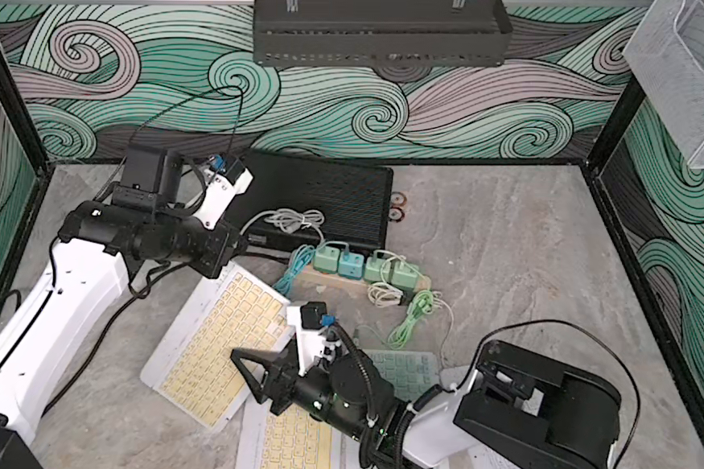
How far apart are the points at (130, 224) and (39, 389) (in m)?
0.170
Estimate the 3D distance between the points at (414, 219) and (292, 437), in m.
0.487
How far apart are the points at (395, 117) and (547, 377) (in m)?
0.756
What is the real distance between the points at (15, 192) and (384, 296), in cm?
76.5
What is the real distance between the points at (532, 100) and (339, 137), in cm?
39.6
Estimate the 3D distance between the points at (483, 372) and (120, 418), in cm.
57.6
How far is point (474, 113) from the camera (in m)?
1.200
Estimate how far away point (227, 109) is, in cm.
118.0
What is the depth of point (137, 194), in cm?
62.1
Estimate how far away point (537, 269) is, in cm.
106.3
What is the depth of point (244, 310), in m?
0.817
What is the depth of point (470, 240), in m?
1.109
